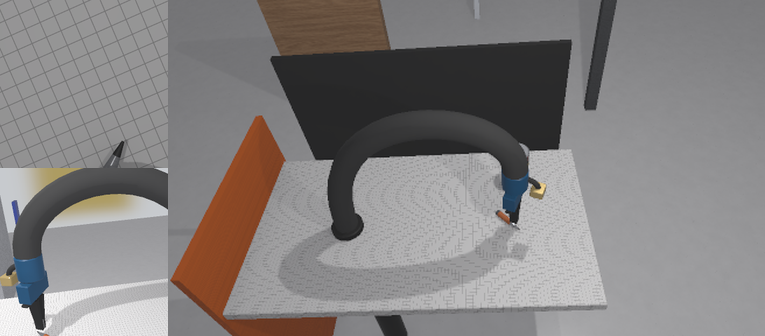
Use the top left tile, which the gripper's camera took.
Query: How far does the point at x=104, y=137 lie from the point of view of this shot?
A: 4.4 inches
B: 6.3 inches
C: 12.9 inches
D: 9.0 inches
Result: B: 6.3 inches
Query: Tell me how far into the scene the point at x=45, y=96 sits, measured from the camera.
A: 6.3 inches
B: 3.9 inches
C: 2.5 inches
Result: A: 6.3 inches
Query: How far does the point at x=53, y=145 lie from the point of view of this shot?
A: 10.1 inches
B: 16.0 inches
C: 4.0 inches
D: 6.3 inches
Result: D: 6.3 inches
Query: Taking 4.3 inches as the threshold, is the point at x=53, y=11 beyond it from the camera?
A: No
B: Yes
Result: B: Yes
Query: Where along the depth axis is the point at x=111, y=124, counting from the camera?
A: 12.5 inches
B: 6.3 inches
C: 24.9 inches
Result: B: 6.3 inches
